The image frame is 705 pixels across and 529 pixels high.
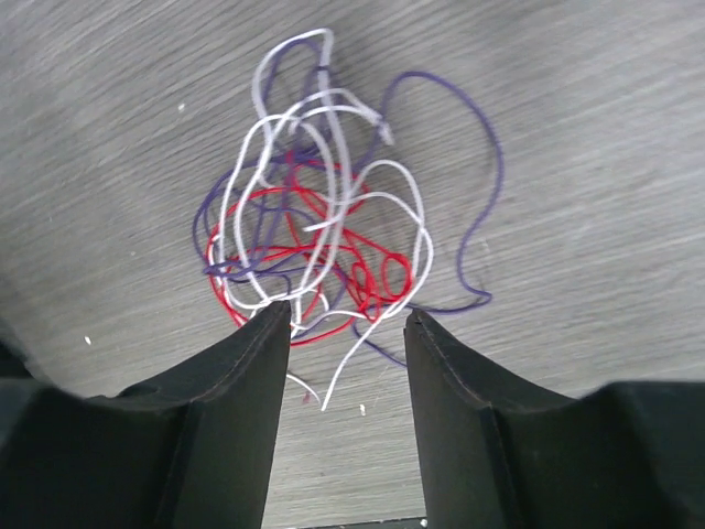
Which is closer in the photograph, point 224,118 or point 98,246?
point 224,118

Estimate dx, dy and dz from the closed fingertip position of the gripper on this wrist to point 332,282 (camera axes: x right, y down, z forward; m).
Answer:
(-0.009, -0.008, 0.080)

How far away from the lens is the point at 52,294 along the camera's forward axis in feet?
0.887

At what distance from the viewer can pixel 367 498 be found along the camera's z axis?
0.290m

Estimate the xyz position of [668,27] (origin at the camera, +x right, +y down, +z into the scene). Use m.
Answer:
(0.117, -0.089, 0.160)

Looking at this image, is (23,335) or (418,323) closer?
(418,323)

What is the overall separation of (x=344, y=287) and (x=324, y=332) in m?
0.032

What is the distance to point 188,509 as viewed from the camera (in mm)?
68

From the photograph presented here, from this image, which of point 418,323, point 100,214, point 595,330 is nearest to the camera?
point 418,323

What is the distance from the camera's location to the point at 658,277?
0.646 feet

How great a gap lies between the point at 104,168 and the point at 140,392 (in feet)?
0.645

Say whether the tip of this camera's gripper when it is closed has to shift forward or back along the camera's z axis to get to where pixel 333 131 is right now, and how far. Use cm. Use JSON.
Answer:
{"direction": "forward", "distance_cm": 4.5}

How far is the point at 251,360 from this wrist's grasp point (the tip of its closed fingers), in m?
0.057

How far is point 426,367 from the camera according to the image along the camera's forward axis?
4.30 inches

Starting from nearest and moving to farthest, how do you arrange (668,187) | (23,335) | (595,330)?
(668,187) → (595,330) → (23,335)

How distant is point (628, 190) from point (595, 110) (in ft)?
0.124

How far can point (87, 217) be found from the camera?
0.795ft

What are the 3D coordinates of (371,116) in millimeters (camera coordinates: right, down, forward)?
(8, -66, 192)

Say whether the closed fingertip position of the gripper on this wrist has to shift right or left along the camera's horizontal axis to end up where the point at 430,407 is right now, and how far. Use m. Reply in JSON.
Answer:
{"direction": "right", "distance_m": 0.021}

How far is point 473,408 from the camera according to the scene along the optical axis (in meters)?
0.068

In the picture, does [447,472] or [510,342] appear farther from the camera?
[510,342]

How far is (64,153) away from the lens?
229mm

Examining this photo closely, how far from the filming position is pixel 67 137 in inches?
8.83

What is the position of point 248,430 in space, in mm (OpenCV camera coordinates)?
(-23, 36, 94)

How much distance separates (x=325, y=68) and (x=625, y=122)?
12.7 cm

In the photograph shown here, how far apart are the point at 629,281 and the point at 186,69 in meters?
0.229

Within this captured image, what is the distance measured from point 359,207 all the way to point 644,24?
0.133 m
